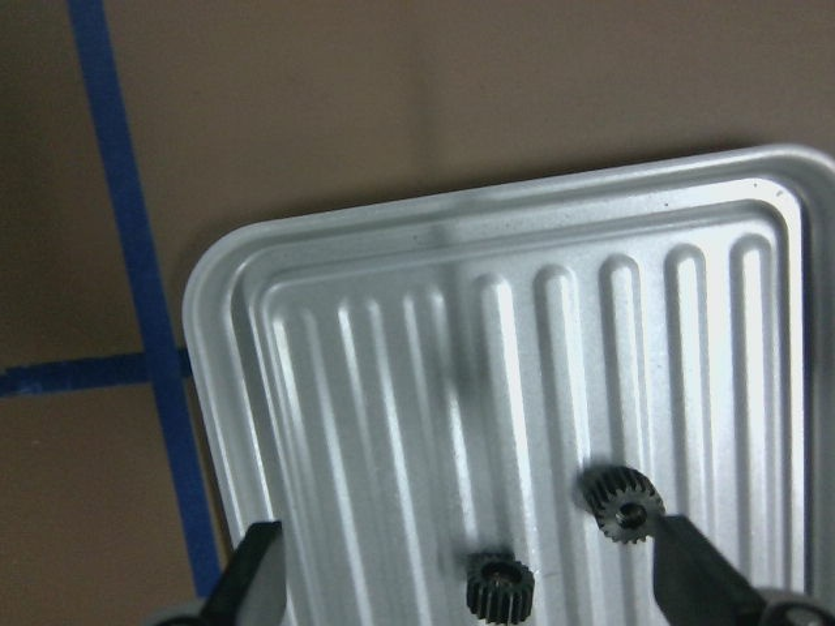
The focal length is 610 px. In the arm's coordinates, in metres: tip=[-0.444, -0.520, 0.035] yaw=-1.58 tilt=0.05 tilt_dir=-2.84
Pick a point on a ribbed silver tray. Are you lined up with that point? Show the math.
Ribbed silver tray: at (415, 365)
Spot straight below the gripper: (454, 471)
Error right in the image ≈ -0.011 m
Error up in the image ≈ 0.036 m
Image right, in the arm's axes = (cos(yaw), sin(yaw)) = (cos(-1.58), sin(-1.58)) = (-0.009, -1.000)
Image up, in the arm's axes = (-sin(yaw), cos(yaw)) = (1.000, -0.009)
Move = error right · image right + error up · image up = -0.011 · (-0.009, -1.000) + 0.036 · (1.000, -0.009) = (0.036, 0.011) m
New position = tip + move = (-0.444, -0.520) + (0.036, 0.011) = (-0.408, -0.509) m
Length of the move = √(0.036² + 0.011²) = 0.038 m
Lined up (within 0.02 m)? 0.038 ≥ 0.02, so no
